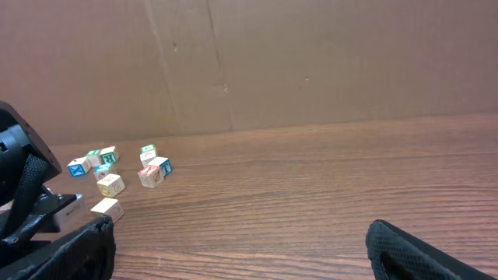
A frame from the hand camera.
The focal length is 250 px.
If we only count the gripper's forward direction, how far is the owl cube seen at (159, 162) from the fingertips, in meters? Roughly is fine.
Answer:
Roughly 0.36 m.
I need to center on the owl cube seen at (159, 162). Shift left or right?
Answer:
Left.
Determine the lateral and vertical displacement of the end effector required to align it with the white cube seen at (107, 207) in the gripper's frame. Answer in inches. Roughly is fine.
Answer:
Left: 8 in, down: 7 in.
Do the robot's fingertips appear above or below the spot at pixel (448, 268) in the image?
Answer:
Above.
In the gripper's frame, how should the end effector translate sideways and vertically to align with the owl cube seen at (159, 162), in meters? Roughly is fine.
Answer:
Left: 0.17 m, down: 0.18 m.
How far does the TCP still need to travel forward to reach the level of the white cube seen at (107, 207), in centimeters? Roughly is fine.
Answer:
Roughly 23 cm.
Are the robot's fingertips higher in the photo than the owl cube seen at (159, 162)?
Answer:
No.
